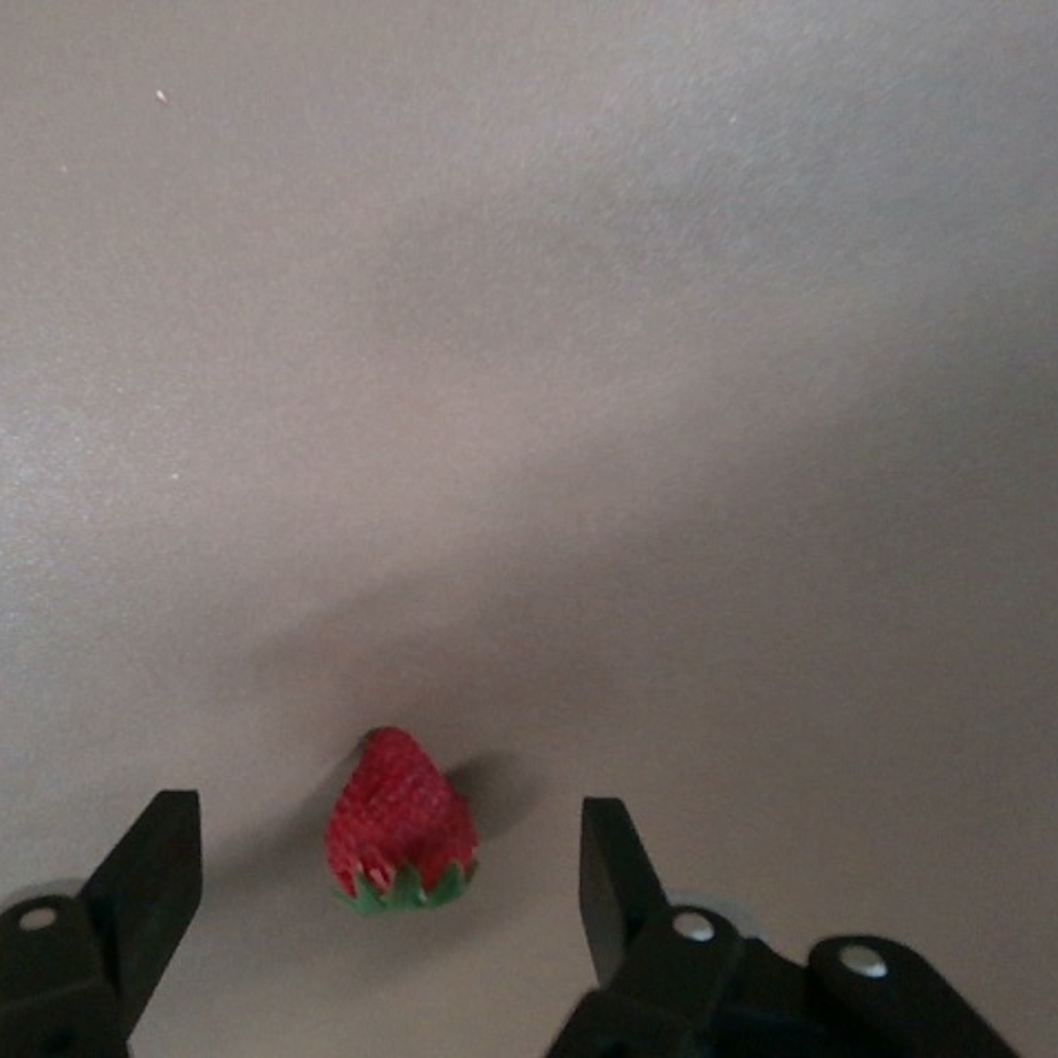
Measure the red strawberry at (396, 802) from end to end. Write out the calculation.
Physical size: about 3.6 cm
Edges: (389, 729), (408, 907)
Apparent size = sqrt((408 - 389)^2 + (907 - 729)^2) = 179 px
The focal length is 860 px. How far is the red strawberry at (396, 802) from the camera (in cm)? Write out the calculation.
Distance = focal length * physical size / apparent size = 860 * 3.6 / 179 = 17.3 cm
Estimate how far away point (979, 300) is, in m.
0.181
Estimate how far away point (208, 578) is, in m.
0.182
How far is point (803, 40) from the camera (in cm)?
16.8
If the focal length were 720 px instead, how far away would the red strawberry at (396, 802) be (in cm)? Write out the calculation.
Distance = focal length * physical size / apparent size = 720 * 3.6 / 179 = 14.5 cm
